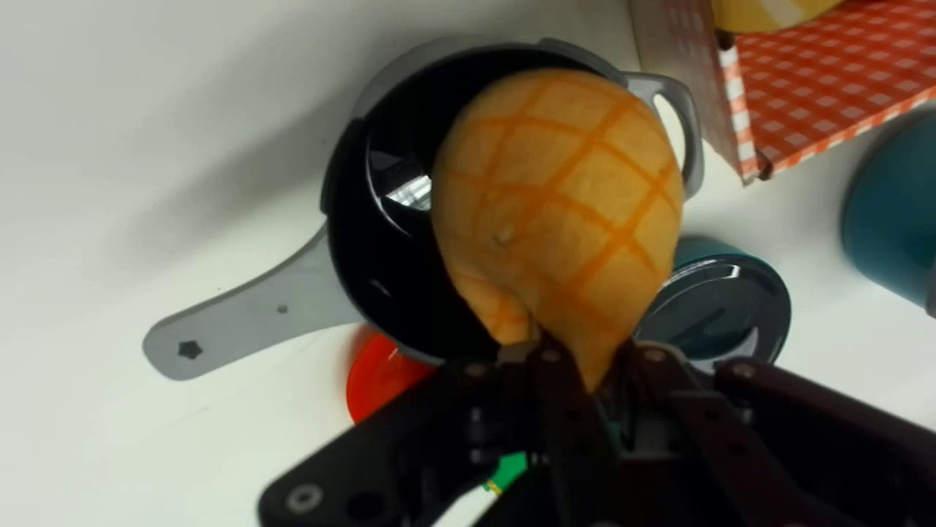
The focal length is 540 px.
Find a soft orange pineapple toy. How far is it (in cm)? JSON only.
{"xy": [557, 181], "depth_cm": 13.3}
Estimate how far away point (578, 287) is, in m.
0.133
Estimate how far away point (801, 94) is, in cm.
19.5
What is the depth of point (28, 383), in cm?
25.3
